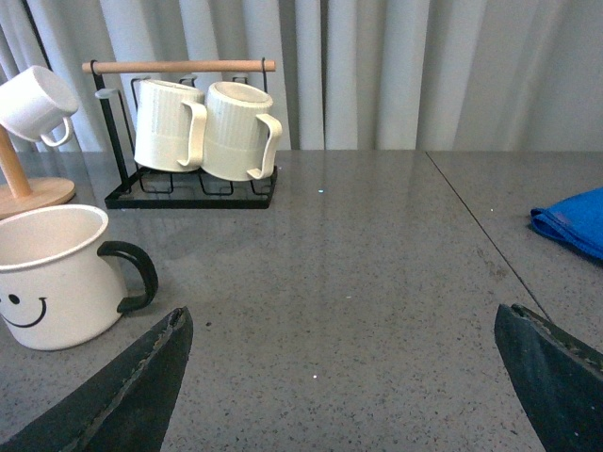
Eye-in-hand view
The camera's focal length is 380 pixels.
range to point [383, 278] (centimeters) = 37.6
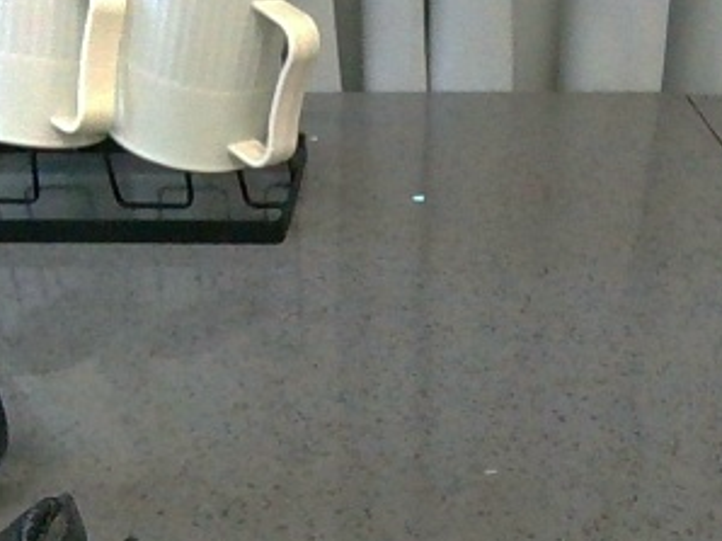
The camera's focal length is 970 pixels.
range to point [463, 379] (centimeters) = 39.9
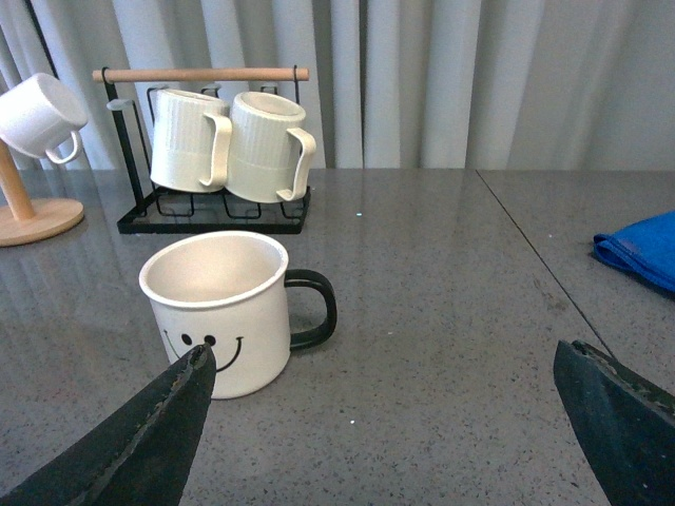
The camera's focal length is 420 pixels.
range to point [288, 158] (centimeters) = 45.3
